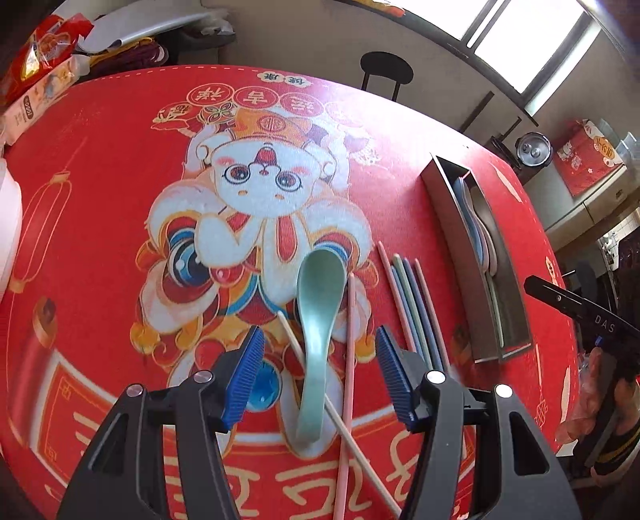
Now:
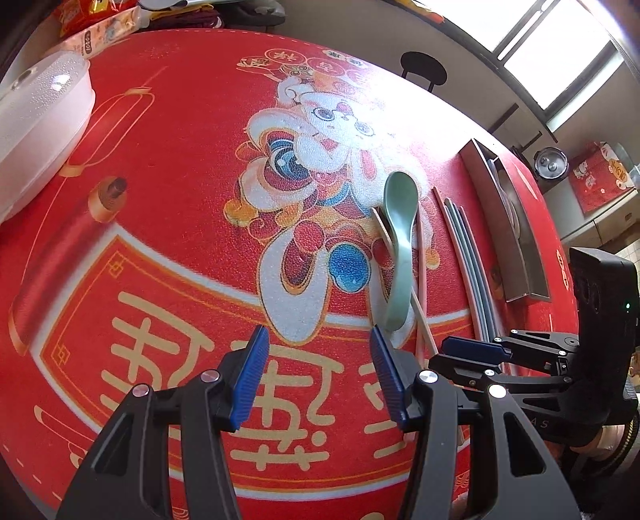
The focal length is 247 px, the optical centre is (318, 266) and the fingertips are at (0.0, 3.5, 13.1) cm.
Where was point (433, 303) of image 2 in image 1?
[364, 400]
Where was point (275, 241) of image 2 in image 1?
[178, 367]
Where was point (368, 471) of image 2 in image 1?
out of view
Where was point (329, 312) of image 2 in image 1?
[238, 432]
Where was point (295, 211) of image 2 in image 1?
[194, 329]
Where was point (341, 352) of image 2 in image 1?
[255, 464]
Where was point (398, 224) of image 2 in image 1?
[312, 326]
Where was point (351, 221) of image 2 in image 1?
[258, 329]
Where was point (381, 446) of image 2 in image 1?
out of view
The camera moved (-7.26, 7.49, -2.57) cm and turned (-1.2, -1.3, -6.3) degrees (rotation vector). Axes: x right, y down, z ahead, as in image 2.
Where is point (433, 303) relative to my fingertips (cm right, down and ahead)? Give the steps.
In image 1: (364, 400)
Lens distortion: too large to triangulate
Depth by eye ≈ 20.0 cm
Right of the camera ≈ 10.2 cm
Down from the camera ≈ 3.3 cm
Offset = (right, down, depth) - fingertips = (10.2, 3.3, 20.0) - (0.0, 3.5, 13.1) = (10.2, -0.2, 6.9) cm
Would the fingertips close on that exact spot? no
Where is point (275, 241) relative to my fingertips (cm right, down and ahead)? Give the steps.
In image 1: (178, 367)
Lens distortion: too large to triangulate
Depth by eye ≈ 17.4 cm
Right of the camera = (x - centre x) · depth / focal length = (275 - 318) · 17.4 / 247 = -3.0 cm
Down from the camera = (y - centre y) · depth / focal length = (241 - 266) · 17.4 / 247 = -1.8 cm
Offset = (right, down, depth) - fingertips = (-3.0, -1.8, 17.4) - (0.0, 3.5, 13.1) = (-3.0, -5.3, 4.3) cm
Would the fingertips close on that exact spot? no
